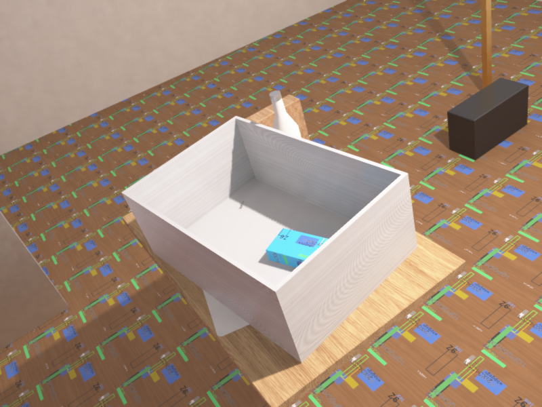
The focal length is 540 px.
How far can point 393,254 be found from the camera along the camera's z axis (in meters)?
1.221

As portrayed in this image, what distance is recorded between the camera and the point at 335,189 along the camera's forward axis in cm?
138.5

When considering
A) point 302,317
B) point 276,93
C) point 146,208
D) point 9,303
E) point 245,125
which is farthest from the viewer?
point 9,303

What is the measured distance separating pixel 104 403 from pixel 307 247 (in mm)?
1404

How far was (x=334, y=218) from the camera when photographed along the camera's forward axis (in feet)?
4.717

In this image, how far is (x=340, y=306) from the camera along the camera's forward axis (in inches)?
45.09

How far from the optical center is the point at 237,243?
1.459 m

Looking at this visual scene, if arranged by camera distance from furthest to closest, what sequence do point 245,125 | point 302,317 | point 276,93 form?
point 245,125 → point 276,93 → point 302,317

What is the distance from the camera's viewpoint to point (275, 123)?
1471mm

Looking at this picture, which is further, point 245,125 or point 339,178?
point 245,125

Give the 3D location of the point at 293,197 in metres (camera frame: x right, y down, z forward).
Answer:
(0.063, -0.019, 1.558)

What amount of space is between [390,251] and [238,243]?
0.435 meters

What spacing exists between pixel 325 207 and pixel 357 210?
0.424 feet

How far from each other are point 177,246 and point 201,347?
3.824 feet

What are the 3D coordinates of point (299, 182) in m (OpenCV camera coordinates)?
(0.078, -0.059, 1.498)

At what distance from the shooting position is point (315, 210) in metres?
1.485

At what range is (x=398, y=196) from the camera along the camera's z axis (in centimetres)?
115.7

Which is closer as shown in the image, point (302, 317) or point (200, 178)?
point (302, 317)

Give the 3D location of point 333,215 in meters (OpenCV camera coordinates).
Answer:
(0.168, 0.032, 1.449)

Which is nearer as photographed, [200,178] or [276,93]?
[276,93]

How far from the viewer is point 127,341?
247.9 cm

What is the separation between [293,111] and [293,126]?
1.375 m

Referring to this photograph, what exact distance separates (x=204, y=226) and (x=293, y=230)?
0.277 metres
